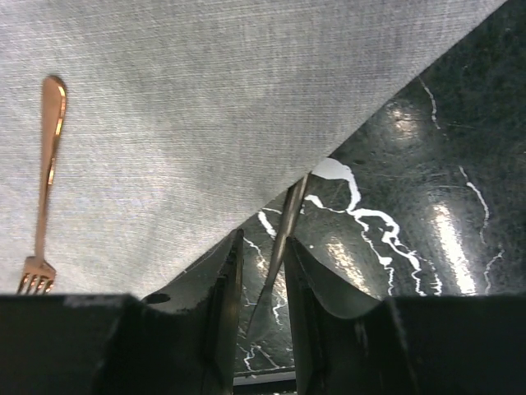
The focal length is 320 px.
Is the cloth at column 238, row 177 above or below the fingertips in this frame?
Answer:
Above.
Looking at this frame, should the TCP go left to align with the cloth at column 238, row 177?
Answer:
yes
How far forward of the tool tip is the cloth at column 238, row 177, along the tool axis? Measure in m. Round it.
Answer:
0.03 m.
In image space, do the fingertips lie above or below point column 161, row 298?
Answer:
Above.
